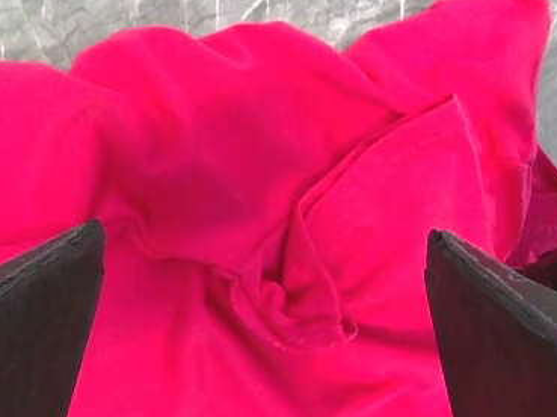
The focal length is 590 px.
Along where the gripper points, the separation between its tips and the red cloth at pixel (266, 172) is 82 millimetres.
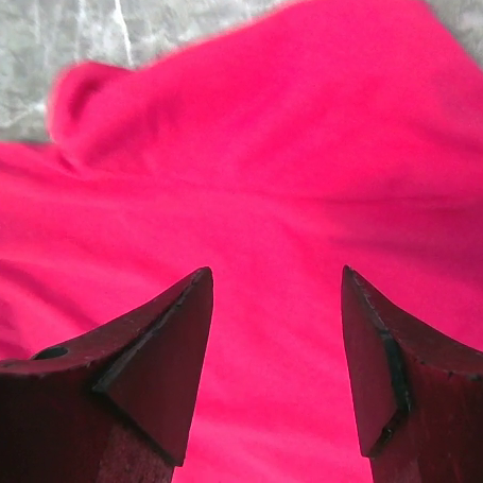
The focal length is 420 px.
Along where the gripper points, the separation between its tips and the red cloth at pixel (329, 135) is 73 millimetres.
